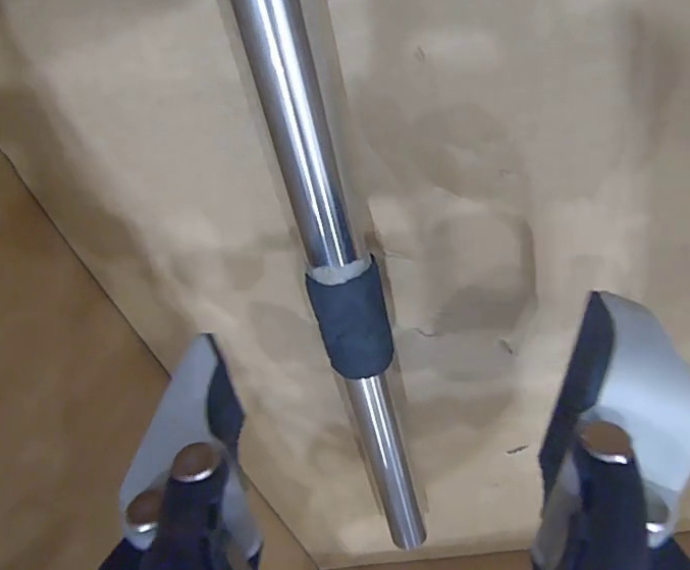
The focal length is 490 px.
**Question:** Tell me which of pixel <483, 93> and pixel <376, 559> sits nearer to the lens.
(A) pixel <483, 93>
(B) pixel <376, 559>
**Answer:** (A) pixel <483, 93>

**Question:** Give the depth of pixel <512, 349> relative to the camera.
(A) 0.073 m
(B) 0.016 m
(C) 0.034 m
(D) 0.156 m
**Answer:** (D) 0.156 m

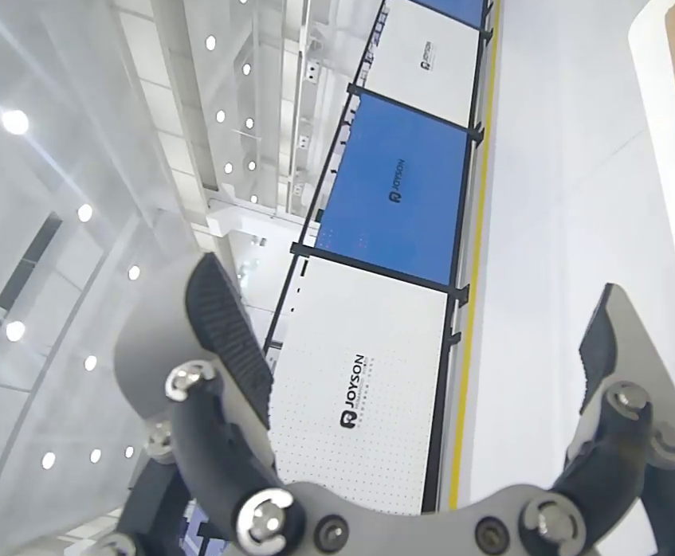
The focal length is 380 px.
**Question:** Tell me which of pixel <501, 401> and pixel <76, 119> sits nearer to the lens.
(A) pixel <76, 119>
(B) pixel <501, 401>
**Answer:** (B) pixel <501, 401>

**Question:** Give the depth of pixel <6, 456> relative to the camera.
(A) 1.074 m
(B) 4.612 m
(C) 2.225 m
(D) 9.556 m
**Answer:** (D) 9.556 m

